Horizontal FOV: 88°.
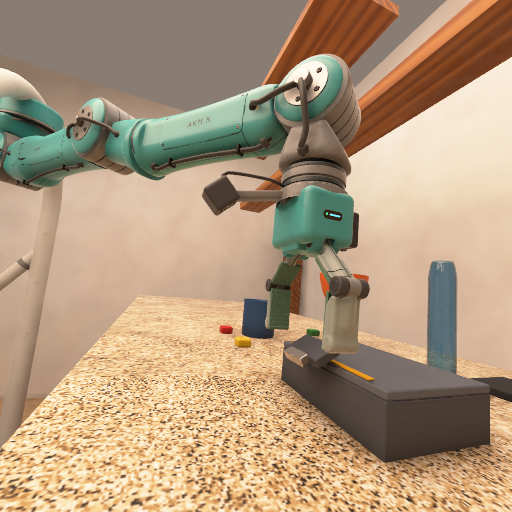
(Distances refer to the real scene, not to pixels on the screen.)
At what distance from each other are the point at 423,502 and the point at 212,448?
0.470ft

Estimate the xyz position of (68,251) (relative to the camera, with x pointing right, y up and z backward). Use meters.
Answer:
(-1.515, 0.036, -2.149)

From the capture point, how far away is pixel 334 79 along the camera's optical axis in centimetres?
23.4

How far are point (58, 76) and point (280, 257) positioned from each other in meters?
2.504

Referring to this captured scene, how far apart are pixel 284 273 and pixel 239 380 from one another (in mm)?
167

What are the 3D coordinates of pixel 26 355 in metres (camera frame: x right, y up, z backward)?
(-0.766, -0.332, -0.888)

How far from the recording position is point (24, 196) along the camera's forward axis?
81.64 inches

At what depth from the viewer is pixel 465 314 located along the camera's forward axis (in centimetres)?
114.7

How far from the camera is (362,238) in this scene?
1.791 meters

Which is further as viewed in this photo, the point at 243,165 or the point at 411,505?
the point at 243,165

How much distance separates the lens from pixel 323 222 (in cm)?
22.4

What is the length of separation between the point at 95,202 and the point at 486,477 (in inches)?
103.33

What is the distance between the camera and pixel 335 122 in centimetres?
25.1

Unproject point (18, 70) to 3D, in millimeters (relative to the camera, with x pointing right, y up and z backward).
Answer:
(-1893, 1479, -2121)

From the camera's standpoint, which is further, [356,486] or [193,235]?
[193,235]

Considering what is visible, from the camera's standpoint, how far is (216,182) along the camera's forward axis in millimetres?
223

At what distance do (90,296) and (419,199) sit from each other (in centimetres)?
244.0

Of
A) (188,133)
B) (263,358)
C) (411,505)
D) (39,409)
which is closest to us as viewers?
(411,505)

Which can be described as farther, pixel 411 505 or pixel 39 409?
pixel 39 409

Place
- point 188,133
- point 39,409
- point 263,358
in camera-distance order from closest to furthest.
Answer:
1. point 39,409
2. point 188,133
3. point 263,358

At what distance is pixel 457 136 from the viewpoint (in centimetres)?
127.8

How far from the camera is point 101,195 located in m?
2.263

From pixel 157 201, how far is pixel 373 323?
2014 millimetres
